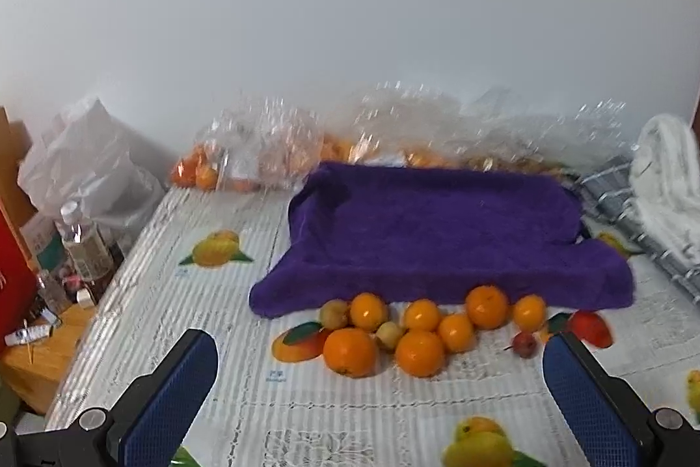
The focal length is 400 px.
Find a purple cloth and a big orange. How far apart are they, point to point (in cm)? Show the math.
Purple cloth: pixel (395, 234), depth ~ 46.2 cm
Big orange: pixel (486, 304), depth ~ 34.5 cm
Offset in the image plane ~ 9.7 cm
Depth offset = 46.2 - 34.5 = 11.7 cm
Total distance = sqrt(offset in the image plane**2 + depth offset**2) = sqrt(9.7**2 + 11.7**2) = 15.2 cm
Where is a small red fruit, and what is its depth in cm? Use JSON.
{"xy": [591, 327], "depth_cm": 35.3}
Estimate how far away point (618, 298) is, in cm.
37.3
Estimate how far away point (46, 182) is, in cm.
45.1
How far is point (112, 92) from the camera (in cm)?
57.5
